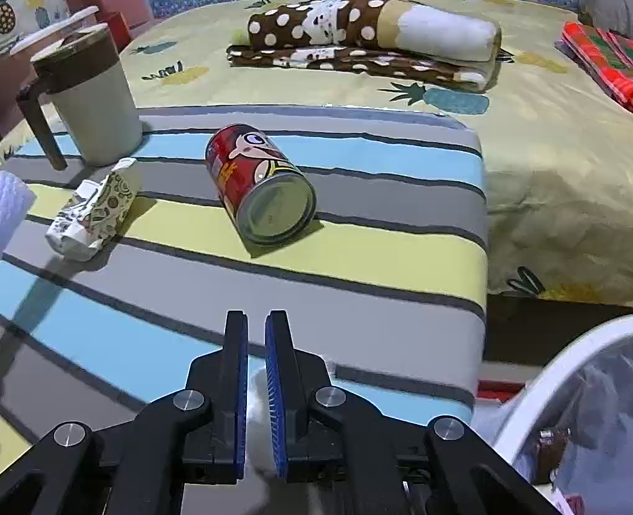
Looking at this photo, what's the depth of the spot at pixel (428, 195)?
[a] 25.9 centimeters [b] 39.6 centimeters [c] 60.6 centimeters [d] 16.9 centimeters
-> a
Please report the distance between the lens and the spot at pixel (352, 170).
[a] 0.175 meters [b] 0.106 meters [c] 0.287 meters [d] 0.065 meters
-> c
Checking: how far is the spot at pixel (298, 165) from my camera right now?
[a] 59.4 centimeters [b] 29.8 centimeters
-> b
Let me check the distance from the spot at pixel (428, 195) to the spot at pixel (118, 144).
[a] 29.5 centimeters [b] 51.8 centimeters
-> a
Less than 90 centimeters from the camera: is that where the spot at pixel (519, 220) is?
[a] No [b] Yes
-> b
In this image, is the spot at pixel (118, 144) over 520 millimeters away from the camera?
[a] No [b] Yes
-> a
